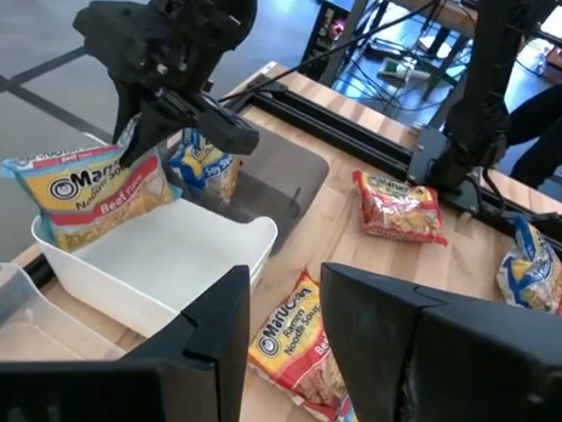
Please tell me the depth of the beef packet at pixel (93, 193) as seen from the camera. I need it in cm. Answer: ~33.6 centimetres
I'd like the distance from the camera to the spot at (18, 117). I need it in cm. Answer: ~158.5 centimetres
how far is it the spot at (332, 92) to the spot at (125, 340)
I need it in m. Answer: ~0.656 metres
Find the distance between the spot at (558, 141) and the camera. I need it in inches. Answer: ~94.8 inches
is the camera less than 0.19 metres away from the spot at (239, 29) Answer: No
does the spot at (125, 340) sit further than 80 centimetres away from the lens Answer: No
